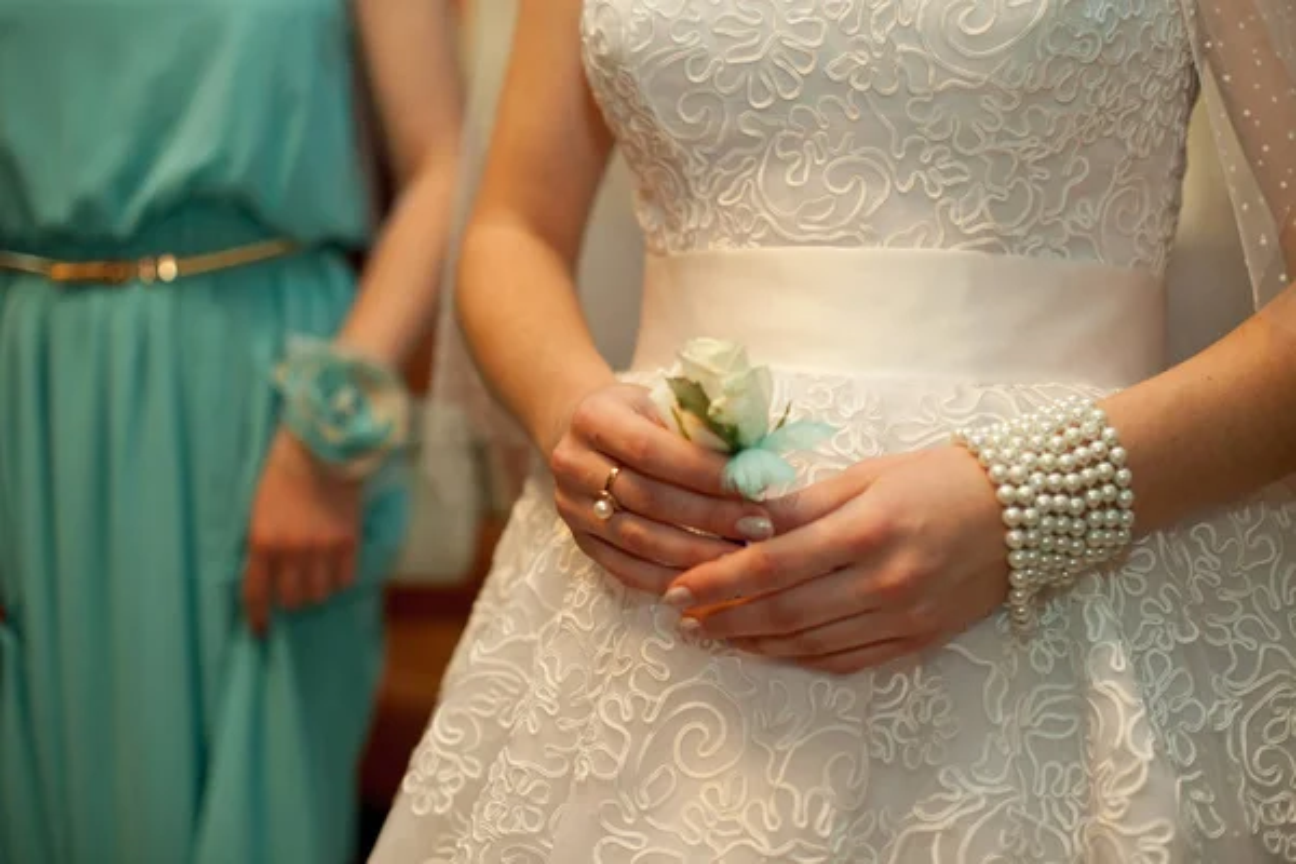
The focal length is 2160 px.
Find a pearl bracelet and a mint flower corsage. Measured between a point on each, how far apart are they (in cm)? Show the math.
Pearl bracelet: pixel (1057, 497), depth ≈ 66.9 cm
Mint flower corsage: pixel (733, 415), depth ≈ 64.3 cm
Offset across the image ≈ 10.4 cm
Depth offset = 66.9 - 64.3 = 2.6 cm
Total distance = √(offset across the image² + depth offset²) = √(10.4² + 2.6²) = 10.7 cm
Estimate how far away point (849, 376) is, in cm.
71.9
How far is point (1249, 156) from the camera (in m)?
0.71
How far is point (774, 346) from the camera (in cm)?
73.9
